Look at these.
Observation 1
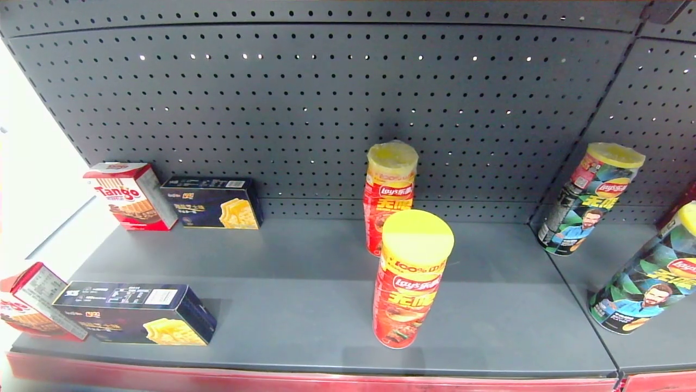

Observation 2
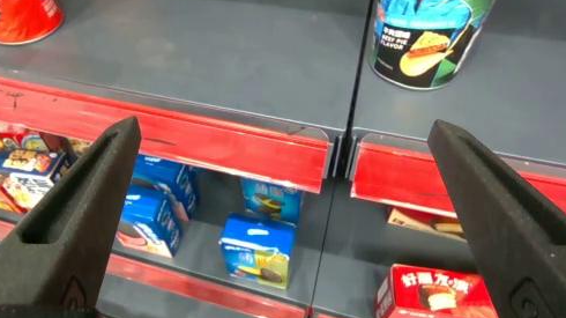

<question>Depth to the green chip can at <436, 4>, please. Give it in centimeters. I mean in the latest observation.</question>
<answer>23.5 centimetres.</answer>
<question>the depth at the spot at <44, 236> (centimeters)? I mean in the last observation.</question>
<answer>7.7 centimetres.</answer>
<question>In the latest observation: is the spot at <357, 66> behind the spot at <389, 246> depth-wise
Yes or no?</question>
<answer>No.</answer>
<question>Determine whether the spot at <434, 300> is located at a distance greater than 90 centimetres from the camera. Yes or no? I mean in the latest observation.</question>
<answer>No.</answer>
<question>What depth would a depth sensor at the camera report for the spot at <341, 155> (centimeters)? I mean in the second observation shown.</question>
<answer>27.3 centimetres.</answer>
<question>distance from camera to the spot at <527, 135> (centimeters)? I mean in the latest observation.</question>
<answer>26.0 centimetres.</answer>
